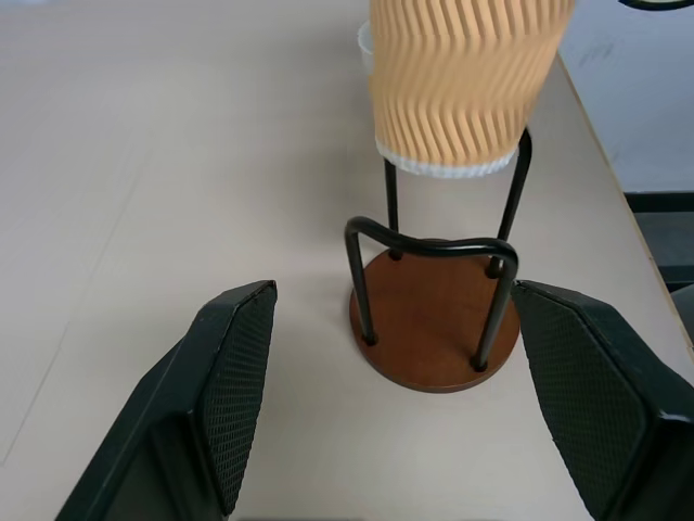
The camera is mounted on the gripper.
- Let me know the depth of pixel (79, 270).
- about 320 millimetres
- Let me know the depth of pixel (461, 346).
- about 242 millimetres
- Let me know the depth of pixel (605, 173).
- about 319 millimetres
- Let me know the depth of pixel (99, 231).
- about 342 millimetres
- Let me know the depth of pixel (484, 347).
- about 199 millimetres
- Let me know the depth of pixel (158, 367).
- about 66 millimetres
